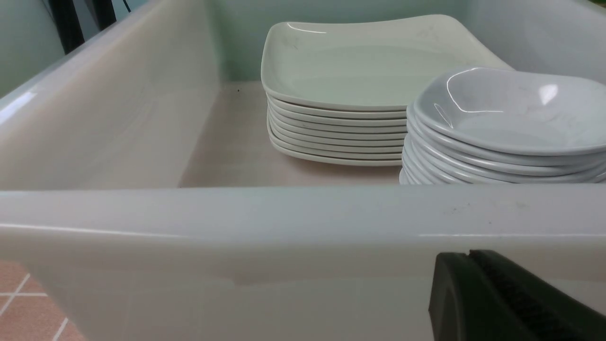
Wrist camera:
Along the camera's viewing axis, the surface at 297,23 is 21 inches out.
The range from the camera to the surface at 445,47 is 21 inches.
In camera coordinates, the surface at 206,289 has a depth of 6 inches.
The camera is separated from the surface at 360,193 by 5 inches.
